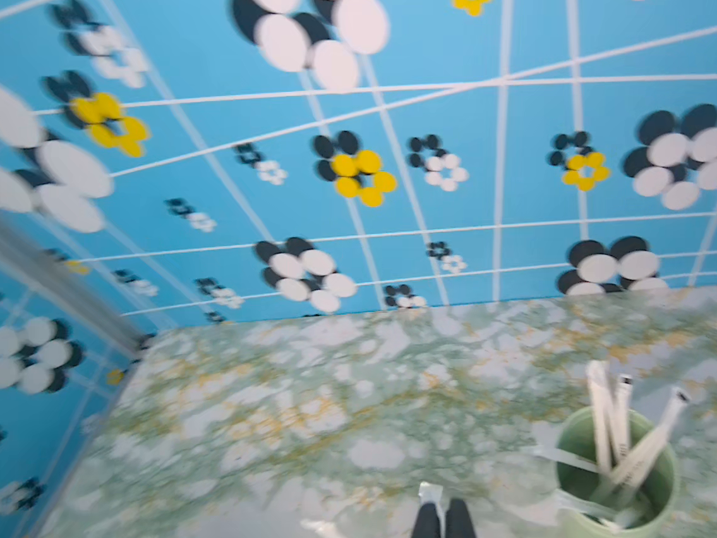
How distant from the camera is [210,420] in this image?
0.74 metres

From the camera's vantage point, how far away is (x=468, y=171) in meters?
0.54

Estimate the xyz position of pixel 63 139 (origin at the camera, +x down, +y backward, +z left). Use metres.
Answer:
(-0.161, -0.650, 0.388)

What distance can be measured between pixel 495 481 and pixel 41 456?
80.1 cm

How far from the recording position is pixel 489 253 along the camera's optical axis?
620 millimetres

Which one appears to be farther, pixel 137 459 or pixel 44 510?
pixel 44 510

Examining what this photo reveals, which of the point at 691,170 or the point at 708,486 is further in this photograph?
the point at 691,170

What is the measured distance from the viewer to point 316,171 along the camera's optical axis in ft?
1.94

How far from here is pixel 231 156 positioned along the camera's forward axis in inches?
23.83

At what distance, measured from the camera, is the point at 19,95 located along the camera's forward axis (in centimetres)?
61.3

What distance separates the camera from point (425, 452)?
1.847 feet

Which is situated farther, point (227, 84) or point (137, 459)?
point (137, 459)

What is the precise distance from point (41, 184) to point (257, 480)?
1.708ft

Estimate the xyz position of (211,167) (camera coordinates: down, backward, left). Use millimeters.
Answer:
(-129, -627, 194)

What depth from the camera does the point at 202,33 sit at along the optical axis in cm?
49.9

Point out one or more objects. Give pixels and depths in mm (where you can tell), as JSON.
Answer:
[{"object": "white wrapped straw", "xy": [429, 492]}, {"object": "pale green cup", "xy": [615, 505], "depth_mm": 362}]

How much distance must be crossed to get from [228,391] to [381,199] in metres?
0.42

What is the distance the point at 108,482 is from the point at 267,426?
266 millimetres
